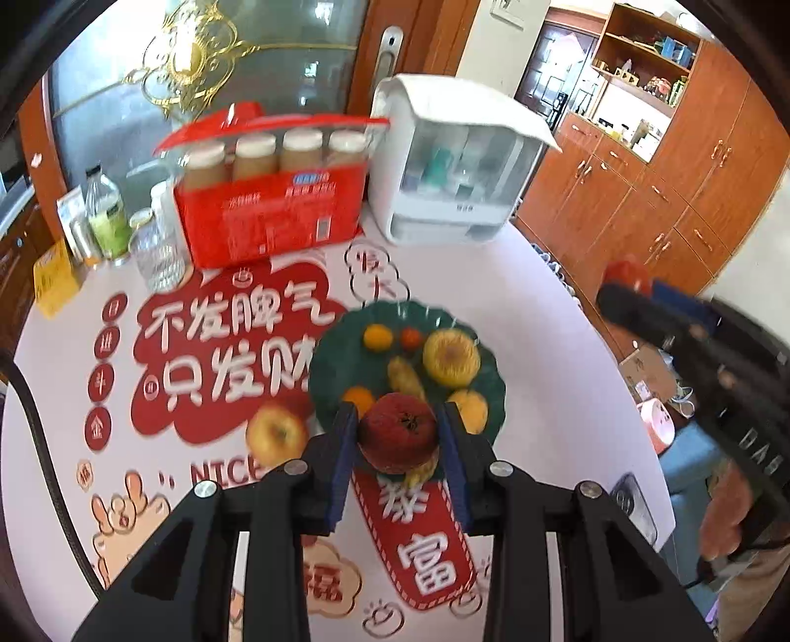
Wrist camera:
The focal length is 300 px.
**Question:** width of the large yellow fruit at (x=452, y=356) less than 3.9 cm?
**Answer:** No.

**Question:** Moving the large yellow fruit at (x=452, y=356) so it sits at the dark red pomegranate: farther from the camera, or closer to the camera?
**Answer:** Closer.

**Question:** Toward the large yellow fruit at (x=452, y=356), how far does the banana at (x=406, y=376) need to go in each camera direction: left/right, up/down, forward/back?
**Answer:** 5.4 cm to the right, 2.1 cm up and 1.1 cm forward.

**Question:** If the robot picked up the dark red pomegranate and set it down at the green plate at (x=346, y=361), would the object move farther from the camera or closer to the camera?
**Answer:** Farther.

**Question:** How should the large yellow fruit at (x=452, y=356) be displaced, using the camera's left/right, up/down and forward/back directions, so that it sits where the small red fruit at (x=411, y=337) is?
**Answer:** 4.4 cm to the left, 2.2 cm up and 4.1 cm forward.

